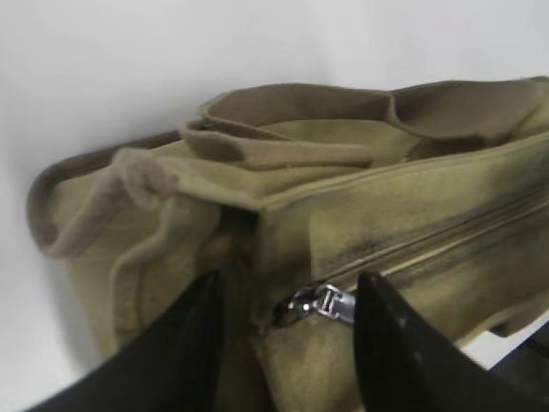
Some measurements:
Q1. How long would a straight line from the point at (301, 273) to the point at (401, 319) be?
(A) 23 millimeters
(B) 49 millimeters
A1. B

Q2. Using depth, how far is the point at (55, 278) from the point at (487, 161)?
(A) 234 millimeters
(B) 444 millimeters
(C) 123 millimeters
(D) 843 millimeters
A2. A

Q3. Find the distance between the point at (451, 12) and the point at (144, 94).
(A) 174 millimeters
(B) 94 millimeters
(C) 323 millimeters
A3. C

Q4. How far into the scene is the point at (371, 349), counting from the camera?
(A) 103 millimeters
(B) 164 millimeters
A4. A

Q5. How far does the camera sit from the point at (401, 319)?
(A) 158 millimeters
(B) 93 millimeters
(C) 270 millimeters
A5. B

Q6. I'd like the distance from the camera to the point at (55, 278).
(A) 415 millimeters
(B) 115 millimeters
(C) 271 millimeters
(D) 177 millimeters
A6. C

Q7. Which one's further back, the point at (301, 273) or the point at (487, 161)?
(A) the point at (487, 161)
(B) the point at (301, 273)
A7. A

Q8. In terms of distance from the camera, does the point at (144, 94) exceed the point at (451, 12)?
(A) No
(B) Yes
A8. A

